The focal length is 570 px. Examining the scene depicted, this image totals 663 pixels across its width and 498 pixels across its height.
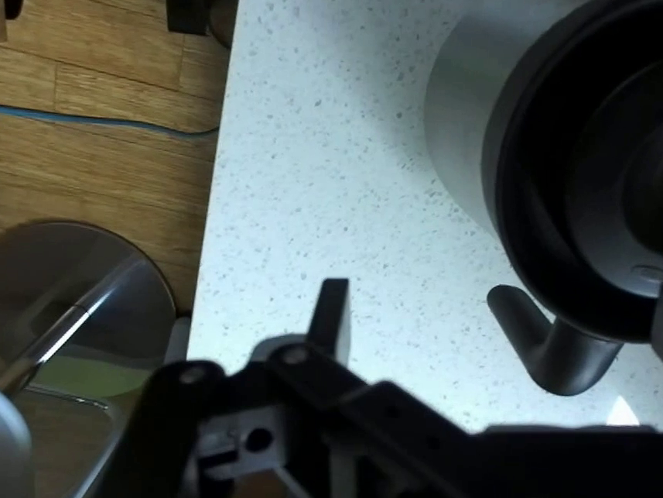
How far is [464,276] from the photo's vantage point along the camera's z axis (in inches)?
15.38

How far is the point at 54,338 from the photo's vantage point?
1.352m

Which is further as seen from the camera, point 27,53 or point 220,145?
point 27,53

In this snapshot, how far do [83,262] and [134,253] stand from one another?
13.1cm

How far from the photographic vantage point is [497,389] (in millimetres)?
423

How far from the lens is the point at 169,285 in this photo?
4.814ft

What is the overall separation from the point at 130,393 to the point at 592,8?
1.577 meters

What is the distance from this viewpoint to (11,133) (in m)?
1.355

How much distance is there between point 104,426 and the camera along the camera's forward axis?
151.2cm

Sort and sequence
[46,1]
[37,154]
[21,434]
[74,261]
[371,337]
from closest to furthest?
[371,337] < [21,434] < [46,1] < [37,154] < [74,261]

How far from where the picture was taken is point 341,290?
0.150 metres

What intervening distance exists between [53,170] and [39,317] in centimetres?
39.6

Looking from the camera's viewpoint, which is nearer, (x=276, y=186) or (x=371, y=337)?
(x=276, y=186)

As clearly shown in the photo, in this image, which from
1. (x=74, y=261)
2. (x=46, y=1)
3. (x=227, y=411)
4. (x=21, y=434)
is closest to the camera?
(x=227, y=411)

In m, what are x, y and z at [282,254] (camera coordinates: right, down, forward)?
(-0.032, 0.004, 0.394)

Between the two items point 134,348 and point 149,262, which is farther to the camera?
point 134,348

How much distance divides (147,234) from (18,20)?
51.4 cm

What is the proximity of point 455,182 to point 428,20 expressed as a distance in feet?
0.340

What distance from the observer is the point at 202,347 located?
42.5 cm

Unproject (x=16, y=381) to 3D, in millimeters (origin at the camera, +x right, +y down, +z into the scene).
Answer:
(-632, 268, 1235)

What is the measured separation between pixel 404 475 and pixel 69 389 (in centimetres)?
159.3

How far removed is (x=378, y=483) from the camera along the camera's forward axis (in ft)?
0.332

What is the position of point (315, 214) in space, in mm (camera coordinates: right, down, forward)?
(-10, -23, 381)
